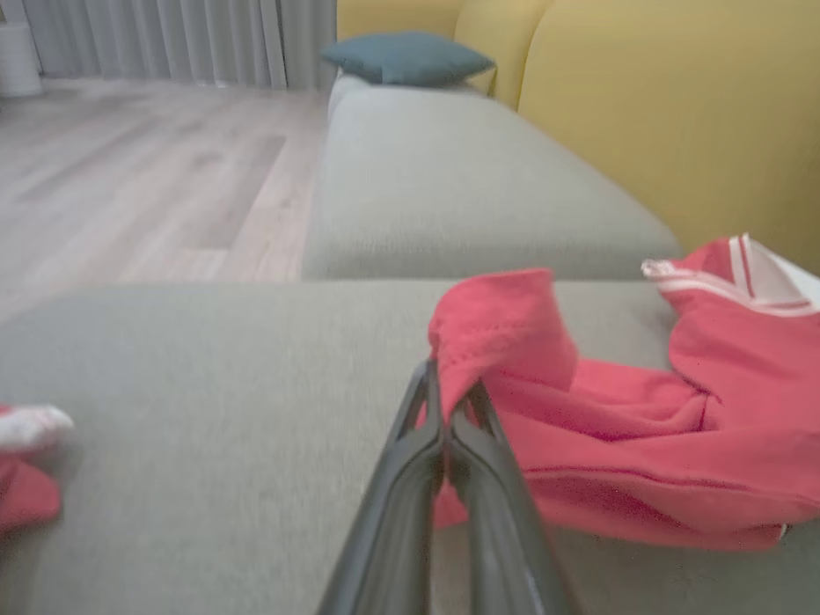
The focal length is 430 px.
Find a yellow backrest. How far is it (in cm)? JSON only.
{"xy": [785, 117], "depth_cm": 53.2}
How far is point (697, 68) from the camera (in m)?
0.675
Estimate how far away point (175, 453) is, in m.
0.225
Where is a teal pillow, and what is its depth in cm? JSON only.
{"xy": [410, 58], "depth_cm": 142.2}
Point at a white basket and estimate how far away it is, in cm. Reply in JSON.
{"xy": [7, 36], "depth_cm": 210.6}
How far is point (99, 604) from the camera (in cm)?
16.7
